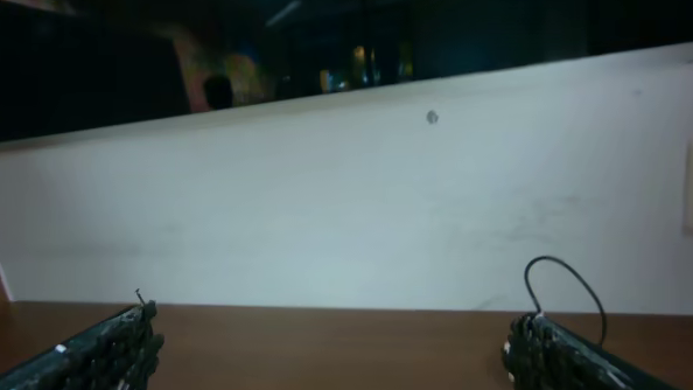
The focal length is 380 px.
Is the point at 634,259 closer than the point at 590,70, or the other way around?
the point at 590,70

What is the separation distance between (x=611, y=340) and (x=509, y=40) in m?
0.468

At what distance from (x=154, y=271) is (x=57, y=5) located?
605mm

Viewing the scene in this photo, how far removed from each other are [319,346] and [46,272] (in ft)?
2.369

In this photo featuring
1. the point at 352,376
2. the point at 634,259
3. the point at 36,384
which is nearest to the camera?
the point at 36,384

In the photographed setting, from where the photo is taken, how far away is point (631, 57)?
51.9cm

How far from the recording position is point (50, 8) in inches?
31.01

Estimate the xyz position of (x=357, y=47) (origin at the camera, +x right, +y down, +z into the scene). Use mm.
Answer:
(19, -258, 660)

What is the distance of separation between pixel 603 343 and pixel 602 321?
0.058 m

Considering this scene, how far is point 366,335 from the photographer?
0.617 metres

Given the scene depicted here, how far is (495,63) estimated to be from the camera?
0.616 metres

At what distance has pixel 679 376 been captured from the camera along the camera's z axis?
46.1cm

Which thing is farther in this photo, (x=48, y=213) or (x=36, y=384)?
(x=48, y=213)

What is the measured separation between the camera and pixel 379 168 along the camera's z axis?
2.088 ft

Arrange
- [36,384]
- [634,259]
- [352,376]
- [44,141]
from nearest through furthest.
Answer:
[36,384], [352,376], [634,259], [44,141]

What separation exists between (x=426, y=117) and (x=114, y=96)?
0.663 m

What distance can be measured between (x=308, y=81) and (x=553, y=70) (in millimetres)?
397

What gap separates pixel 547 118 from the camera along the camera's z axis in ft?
1.835

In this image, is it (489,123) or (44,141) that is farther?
(44,141)

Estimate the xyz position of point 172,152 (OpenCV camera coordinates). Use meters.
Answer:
(-0.338, -0.083, 0.724)

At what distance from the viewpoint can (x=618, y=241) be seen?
574 millimetres

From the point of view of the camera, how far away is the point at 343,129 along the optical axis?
635 millimetres

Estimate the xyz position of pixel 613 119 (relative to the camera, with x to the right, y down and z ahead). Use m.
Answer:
(0.377, -0.107, 0.540)
